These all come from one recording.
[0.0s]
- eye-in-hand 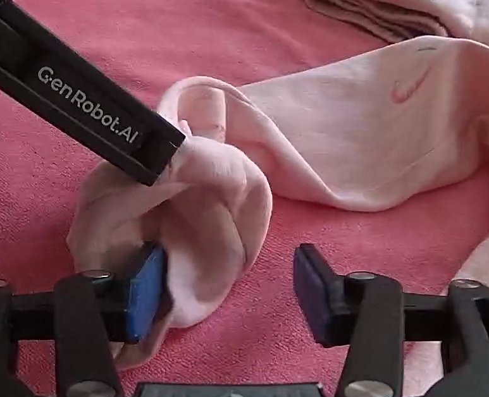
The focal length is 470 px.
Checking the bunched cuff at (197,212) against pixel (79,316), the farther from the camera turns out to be the bunched cuff at (197,212).
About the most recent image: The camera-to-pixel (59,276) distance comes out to 161 mm.
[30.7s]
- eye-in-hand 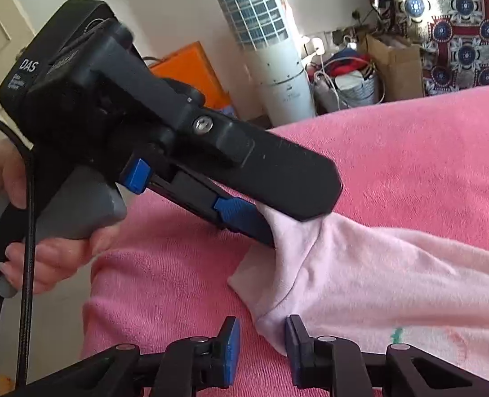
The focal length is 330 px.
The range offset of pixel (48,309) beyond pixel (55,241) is 1039 mm.
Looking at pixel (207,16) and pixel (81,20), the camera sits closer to pixel (81,20).
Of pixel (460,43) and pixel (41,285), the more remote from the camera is pixel (460,43).
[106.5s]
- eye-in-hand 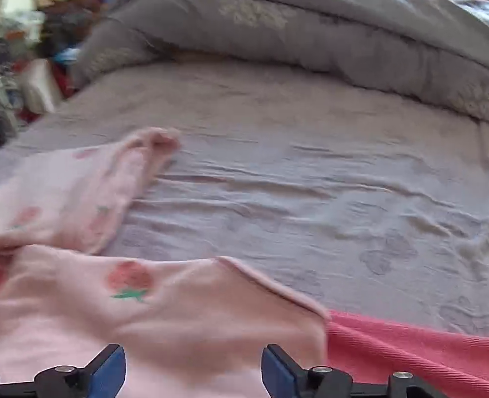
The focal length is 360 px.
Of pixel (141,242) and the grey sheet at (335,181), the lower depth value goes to pixel (141,242).
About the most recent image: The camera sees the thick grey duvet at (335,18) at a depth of 606 mm.
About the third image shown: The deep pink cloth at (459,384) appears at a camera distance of 196 mm.
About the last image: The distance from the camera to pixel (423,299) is 266 mm.
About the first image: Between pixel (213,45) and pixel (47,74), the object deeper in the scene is pixel (213,45).
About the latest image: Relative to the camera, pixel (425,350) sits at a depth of 223 mm.
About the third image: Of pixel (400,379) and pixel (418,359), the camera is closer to pixel (400,379).
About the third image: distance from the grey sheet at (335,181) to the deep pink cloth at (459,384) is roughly 244 mm
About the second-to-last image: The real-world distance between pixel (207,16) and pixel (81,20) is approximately 1124 mm.
